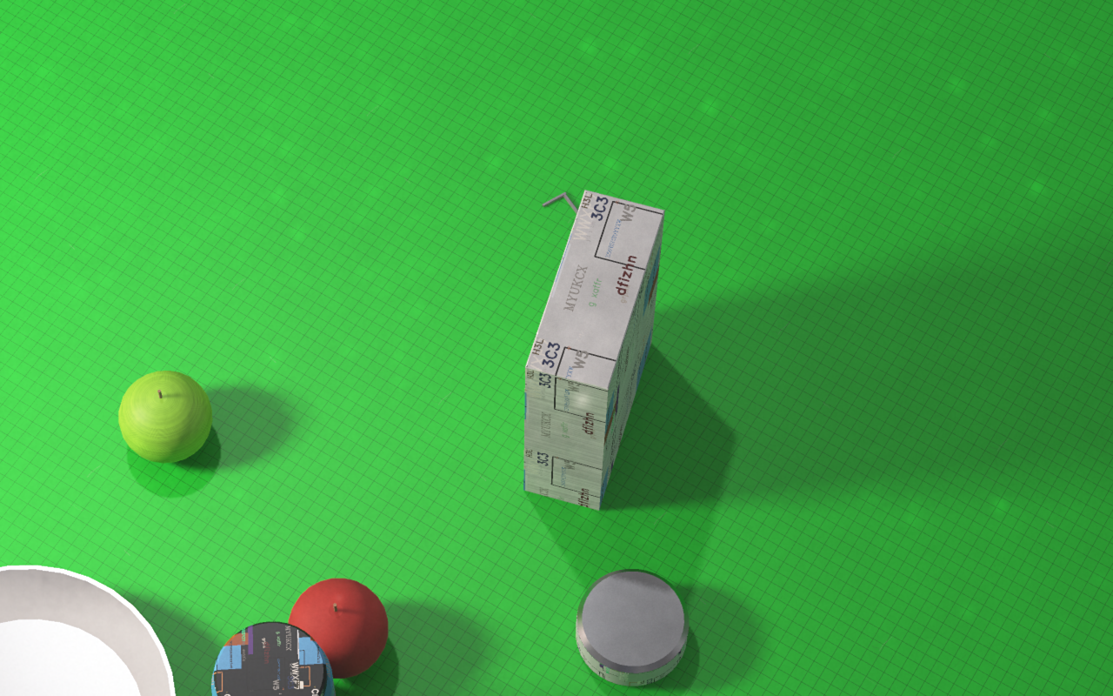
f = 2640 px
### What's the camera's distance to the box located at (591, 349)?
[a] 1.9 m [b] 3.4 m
[a]

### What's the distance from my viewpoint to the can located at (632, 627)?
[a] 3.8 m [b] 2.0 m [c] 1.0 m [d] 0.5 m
[b]

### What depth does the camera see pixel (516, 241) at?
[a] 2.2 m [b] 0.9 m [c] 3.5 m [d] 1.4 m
[a]

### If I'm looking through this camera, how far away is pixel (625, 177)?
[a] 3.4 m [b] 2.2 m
[b]

